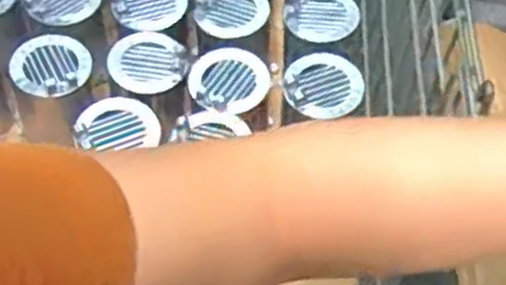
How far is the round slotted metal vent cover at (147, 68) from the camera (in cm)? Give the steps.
Opposite edges: (106, 63), (189, 63)
Real size ~ 9.3 cm
Size in pixels = 189 - 106 = 83 px
Focal length ~ 770 px
Distance from the camera = focal length * real size / size in pixels = 770 * 9.3 / 83 = 86.3 cm
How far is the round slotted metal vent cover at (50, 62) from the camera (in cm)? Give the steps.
Opposite edges: (8, 66), (92, 66)
Real size ~ 9.3 cm
Size in pixels = 92 - 8 = 84 px
Distance from the camera = focal length * real size / size in pixels = 770 * 9.3 / 84 = 85.3 cm
